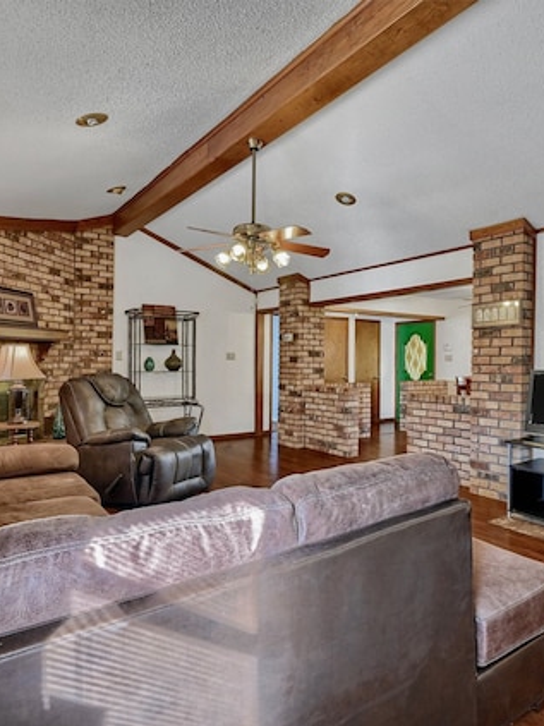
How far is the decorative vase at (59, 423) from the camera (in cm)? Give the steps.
Edges: (59, 404), (61, 439)
True size ≈ 35.3 cm
Apparent size = √((61 - 59)² + (439 - 404)²) = 35 px
Focal length ≈ 510 px
Distance = focal length × true size / apparent size = 510 × 35.3 / 35 = 514.4 cm
